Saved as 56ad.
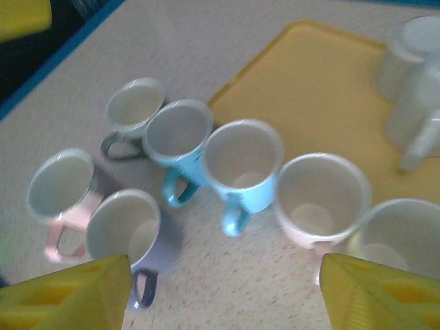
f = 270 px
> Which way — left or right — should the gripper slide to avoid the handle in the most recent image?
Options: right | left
right
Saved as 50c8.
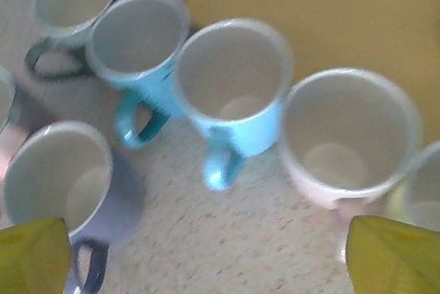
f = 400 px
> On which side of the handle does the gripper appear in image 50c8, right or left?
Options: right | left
right
